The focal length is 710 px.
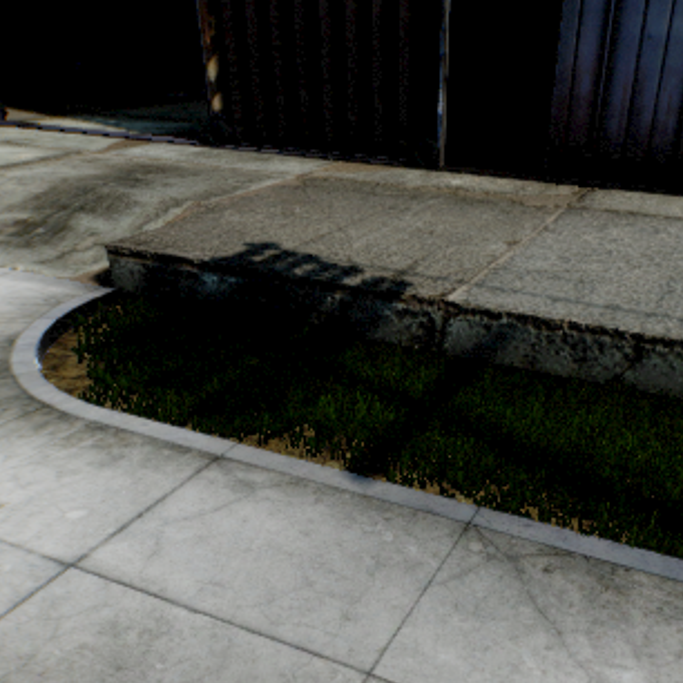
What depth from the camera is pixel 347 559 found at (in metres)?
3.95

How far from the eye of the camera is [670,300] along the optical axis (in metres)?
6.43

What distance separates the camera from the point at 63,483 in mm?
4837

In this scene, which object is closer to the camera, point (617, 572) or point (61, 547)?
point (617, 572)

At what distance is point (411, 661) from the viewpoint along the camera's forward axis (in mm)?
3193

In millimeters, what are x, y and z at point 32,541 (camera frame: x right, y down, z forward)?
(-1782, 1201, 4261)

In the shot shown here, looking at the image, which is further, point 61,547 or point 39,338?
point 39,338

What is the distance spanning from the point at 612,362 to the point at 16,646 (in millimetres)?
4752

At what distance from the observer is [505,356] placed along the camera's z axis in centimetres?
638

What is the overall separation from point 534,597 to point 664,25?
31.6 feet

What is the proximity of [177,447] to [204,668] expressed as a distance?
85.6 inches

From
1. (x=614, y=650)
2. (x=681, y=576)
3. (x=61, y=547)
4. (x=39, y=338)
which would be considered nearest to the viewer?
(x=614, y=650)

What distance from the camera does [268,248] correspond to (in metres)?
8.16

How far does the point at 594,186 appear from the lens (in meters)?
11.2

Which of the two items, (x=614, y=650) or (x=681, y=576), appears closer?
(x=614, y=650)

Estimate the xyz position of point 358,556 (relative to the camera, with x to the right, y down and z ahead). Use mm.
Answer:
(100, 1252, 3960)

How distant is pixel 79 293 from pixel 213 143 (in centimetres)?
685

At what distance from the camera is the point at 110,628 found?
11.6 ft

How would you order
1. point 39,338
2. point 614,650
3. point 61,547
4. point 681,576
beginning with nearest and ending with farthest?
1. point 614,650
2. point 681,576
3. point 61,547
4. point 39,338

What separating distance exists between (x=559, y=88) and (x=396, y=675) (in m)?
10.4

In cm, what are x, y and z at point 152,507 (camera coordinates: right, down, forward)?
(-116, 108, 452)

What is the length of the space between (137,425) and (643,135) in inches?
353

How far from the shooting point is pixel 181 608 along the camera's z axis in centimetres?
365
